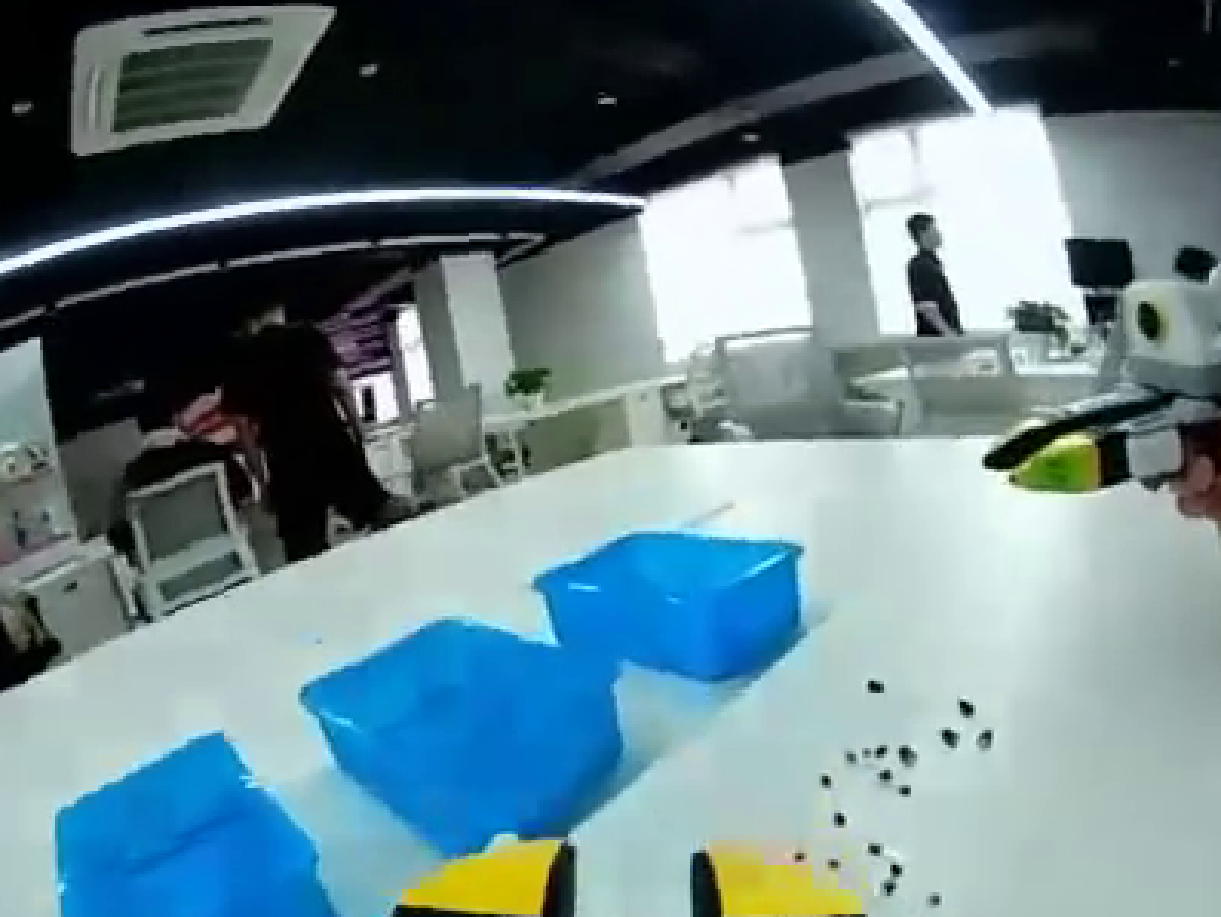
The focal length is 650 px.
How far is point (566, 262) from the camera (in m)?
5.540
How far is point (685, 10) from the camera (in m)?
2.199
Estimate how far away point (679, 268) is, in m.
5.228
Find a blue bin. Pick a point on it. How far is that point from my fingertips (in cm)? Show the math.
Where the fingertips would meet: at (600, 806), depth ~ 12.4 cm
Blue bin: at (701, 605), depth ~ 37.3 cm
Ahead = object depth - fingertip depth = 37.3 - 12.4 = 24.9 cm
Right of the fingertips ~ 5.4 cm
Down from the fingertips ~ -2.2 cm
Straight-line distance = sqrt(ahead**2 + right**2 + down**2) = sqrt(24.9**2 + 5.4**2 + (-2.2)**2) = 25.6 cm
